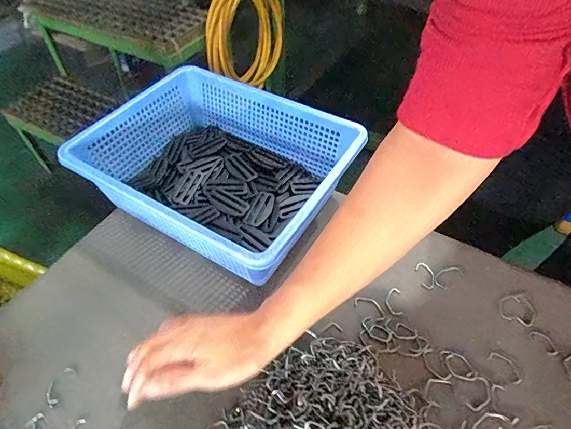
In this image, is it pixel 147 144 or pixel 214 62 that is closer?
pixel 147 144

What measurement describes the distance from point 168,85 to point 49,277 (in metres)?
0.307

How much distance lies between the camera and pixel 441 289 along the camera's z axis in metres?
0.427

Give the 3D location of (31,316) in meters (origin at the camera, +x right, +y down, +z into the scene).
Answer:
(-0.282, 0.114, 0.396)

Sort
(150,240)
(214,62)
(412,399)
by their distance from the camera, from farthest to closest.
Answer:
(214,62)
(150,240)
(412,399)

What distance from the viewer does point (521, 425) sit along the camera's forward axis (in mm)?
330

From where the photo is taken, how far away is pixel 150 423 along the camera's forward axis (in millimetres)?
332

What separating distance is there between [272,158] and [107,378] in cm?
34.6

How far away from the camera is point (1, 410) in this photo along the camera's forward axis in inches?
13.11

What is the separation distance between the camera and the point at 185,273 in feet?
1.449

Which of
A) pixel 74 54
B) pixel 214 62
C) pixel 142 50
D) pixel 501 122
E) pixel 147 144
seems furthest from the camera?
pixel 74 54

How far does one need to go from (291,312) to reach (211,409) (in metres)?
0.132

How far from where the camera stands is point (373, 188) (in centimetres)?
30.0

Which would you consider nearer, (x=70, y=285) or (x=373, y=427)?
(x=373, y=427)

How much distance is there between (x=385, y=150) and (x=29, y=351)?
1.329 feet

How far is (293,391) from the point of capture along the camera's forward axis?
0.333 m

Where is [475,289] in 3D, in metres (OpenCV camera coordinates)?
(0.222, 0.089, 0.428)

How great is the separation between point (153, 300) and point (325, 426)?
234 millimetres

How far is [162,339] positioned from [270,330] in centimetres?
10.1

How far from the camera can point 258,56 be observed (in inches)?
56.41

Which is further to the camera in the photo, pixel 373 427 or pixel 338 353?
pixel 338 353

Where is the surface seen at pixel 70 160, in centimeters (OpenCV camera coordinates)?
(-25.0, -6.2, 42.4)

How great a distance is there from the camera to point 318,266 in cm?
30.4
